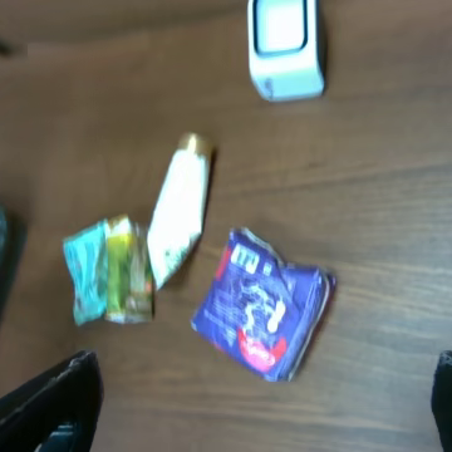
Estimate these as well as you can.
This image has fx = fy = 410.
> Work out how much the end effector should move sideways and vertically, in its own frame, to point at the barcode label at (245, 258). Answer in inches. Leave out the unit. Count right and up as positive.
[-0.9, -5.9]
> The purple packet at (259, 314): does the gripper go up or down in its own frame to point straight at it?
down
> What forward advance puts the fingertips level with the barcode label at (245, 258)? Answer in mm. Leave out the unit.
323
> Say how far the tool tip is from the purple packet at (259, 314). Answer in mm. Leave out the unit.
334
